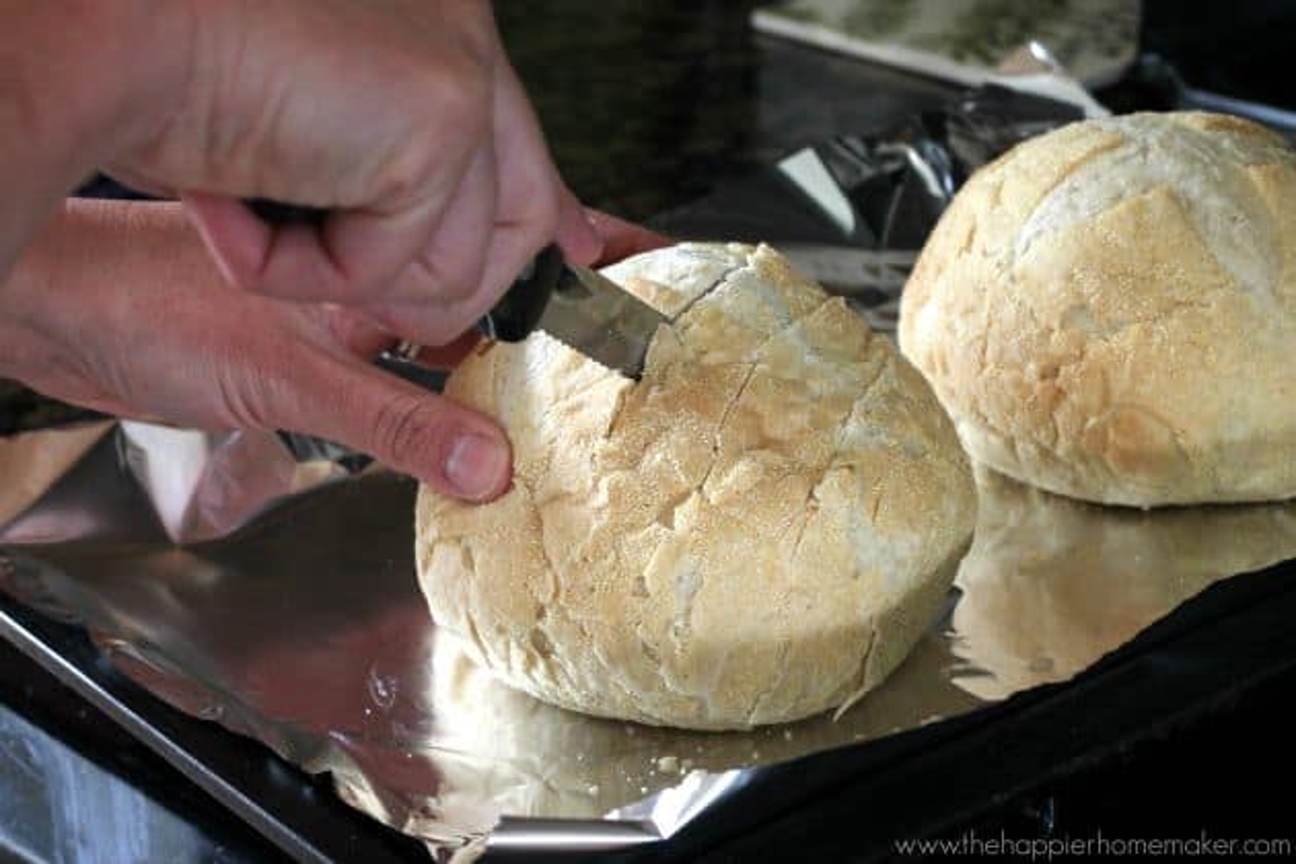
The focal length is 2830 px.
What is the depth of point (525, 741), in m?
0.763
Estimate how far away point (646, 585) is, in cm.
73.4
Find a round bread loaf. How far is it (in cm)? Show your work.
Location: (706, 505)
Endpoints: (426, 591), (953, 430)
Span in pixels = √((953 - 426)² + (591 - 430)²) = 551 px
Physical span ≈ 14.5 cm
Depth = focal length · physical span / span in pixels = 2830 · 14.5 / 551 = 74.5 cm
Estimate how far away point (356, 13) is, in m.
0.585
